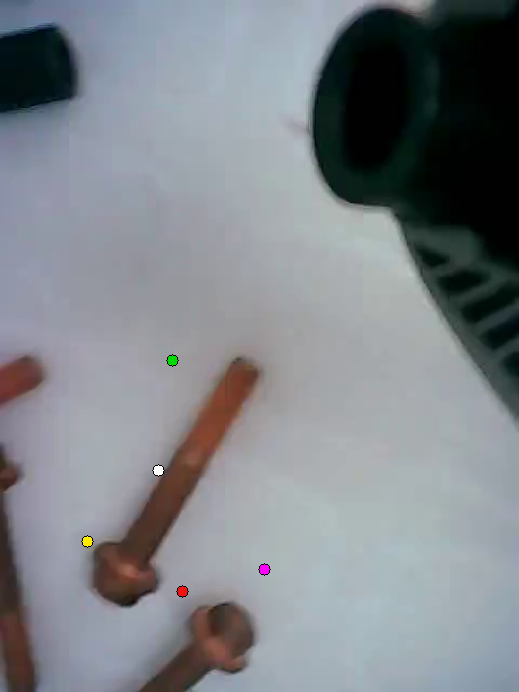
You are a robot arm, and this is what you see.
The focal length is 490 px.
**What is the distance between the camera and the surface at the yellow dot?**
About 10.3 inches.

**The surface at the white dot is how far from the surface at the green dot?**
About 2.4 inches.

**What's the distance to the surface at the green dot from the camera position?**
About 10.9 inches.

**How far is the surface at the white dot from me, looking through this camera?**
About 10.7 inches.

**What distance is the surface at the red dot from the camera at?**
About 10.6 inches.

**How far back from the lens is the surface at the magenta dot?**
About 11.0 inches.

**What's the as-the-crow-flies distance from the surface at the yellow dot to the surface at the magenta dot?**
About 3.9 inches.

